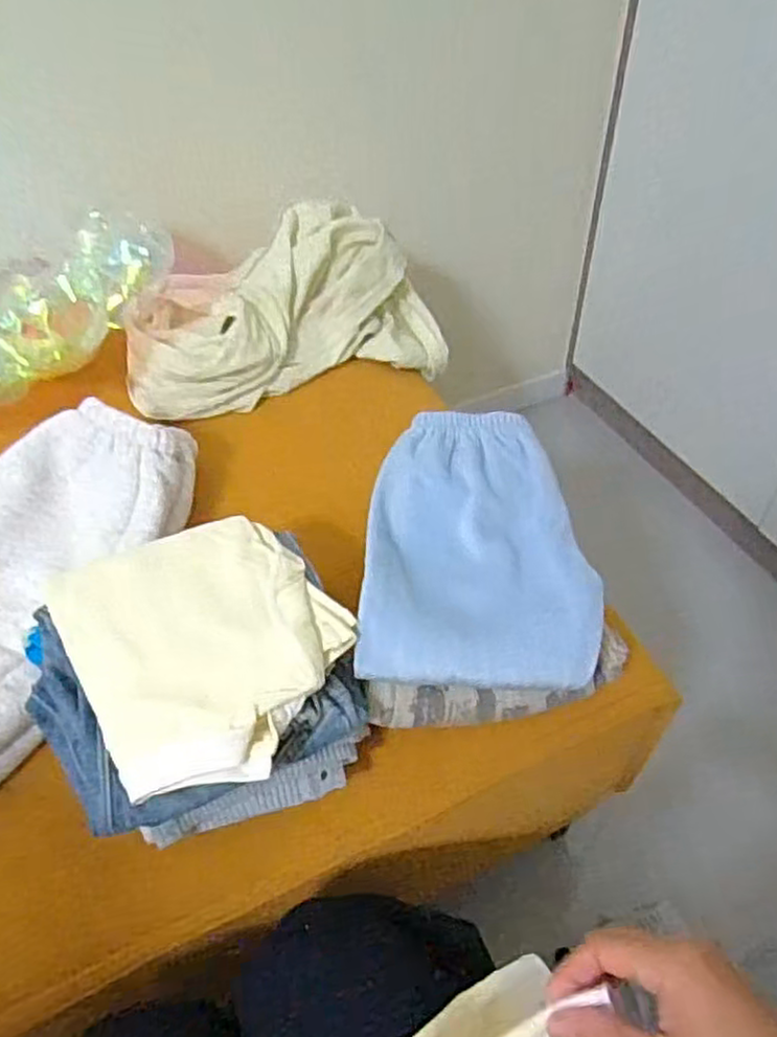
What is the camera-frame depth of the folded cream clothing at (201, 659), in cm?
47.9
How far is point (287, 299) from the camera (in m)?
0.736
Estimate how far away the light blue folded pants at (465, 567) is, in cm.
56.6
